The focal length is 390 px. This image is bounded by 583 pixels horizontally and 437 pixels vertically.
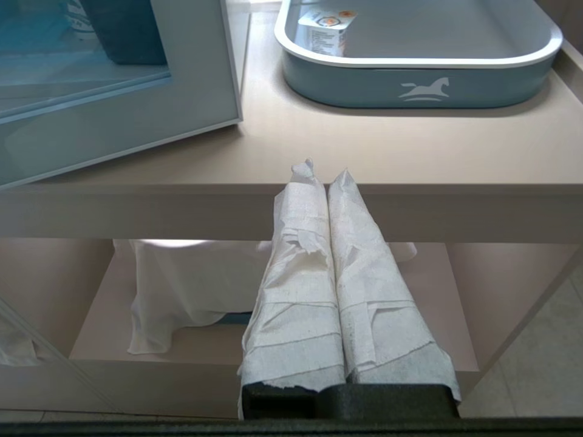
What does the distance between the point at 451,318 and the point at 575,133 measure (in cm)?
49.4

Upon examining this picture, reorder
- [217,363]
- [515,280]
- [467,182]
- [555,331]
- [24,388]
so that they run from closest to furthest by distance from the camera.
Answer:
1. [467,182]
2. [515,280]
3. [217,363]
4. [24,388]
5. [555,331]

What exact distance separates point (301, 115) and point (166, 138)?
0.514ft

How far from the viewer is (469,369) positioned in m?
0.750

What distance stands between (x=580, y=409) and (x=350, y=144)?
113.9cm

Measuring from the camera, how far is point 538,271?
0.568m

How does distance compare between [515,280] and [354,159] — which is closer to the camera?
[354,159]

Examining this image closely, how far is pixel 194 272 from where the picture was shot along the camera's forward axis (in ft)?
2.299

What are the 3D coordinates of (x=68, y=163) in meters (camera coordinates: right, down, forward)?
(-0.234, -0.057, 0.409)

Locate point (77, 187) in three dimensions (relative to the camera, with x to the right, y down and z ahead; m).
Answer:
(-0.223, -0.032, 0.407)

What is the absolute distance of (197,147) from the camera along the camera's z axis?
43.4cm

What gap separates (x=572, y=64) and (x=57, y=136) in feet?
1.947

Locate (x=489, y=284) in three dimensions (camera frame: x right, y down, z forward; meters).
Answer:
(0.358, 0.119, 0.712)

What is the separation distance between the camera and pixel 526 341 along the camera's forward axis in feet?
3.923

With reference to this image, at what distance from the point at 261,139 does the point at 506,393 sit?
1090 millimetres

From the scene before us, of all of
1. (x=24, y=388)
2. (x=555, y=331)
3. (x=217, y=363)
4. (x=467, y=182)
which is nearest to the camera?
(x=467, y=182)

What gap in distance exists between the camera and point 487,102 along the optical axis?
0.459 meters

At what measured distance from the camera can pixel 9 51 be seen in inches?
19.16

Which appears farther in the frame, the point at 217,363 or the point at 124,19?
the point at 217,363

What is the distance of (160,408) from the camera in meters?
0.999

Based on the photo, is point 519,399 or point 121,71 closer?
point 121,71

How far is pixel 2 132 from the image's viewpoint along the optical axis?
36.4 cm

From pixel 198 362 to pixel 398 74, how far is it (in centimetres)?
63.8
